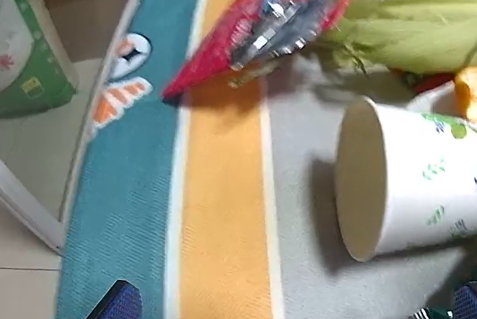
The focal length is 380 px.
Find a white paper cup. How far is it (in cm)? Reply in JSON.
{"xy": [423, 184], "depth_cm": 14.0}
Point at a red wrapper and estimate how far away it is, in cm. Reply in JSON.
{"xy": [268, 17], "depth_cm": 19.1}
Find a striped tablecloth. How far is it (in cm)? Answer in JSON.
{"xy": [231, 250], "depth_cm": 18.9}
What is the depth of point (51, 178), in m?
0.764
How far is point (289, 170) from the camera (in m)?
0.215
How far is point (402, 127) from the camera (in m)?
0.143
